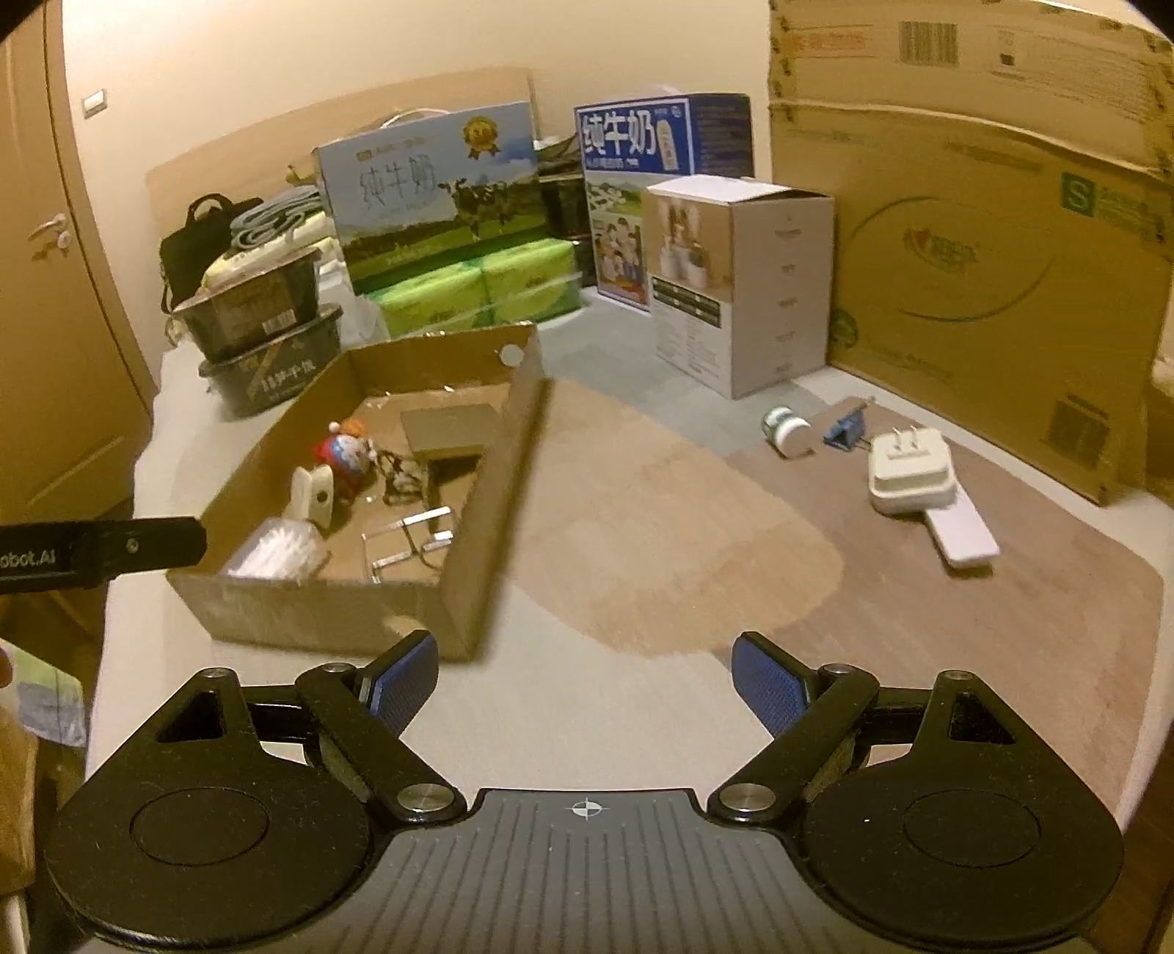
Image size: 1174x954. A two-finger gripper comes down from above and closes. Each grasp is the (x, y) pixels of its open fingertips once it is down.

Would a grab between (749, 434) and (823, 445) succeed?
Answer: Yes

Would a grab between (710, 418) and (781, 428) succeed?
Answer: No

